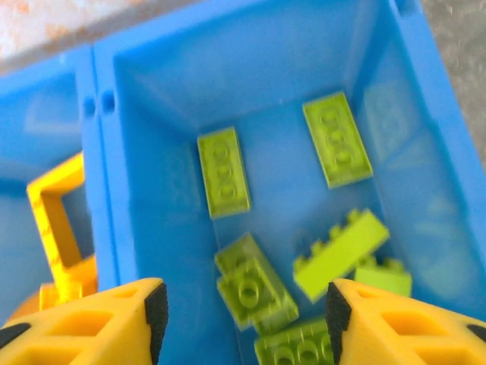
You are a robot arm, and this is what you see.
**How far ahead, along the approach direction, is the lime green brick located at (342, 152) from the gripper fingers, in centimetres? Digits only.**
13.2

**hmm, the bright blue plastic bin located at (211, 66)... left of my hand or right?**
left

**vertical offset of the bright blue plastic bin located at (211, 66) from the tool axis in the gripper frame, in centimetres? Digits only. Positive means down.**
-5.6

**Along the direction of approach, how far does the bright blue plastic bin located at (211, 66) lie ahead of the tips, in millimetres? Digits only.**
117

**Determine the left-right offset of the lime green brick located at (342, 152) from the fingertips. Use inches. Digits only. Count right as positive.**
+2.7

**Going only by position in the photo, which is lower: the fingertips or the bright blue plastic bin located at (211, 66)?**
the fingertips

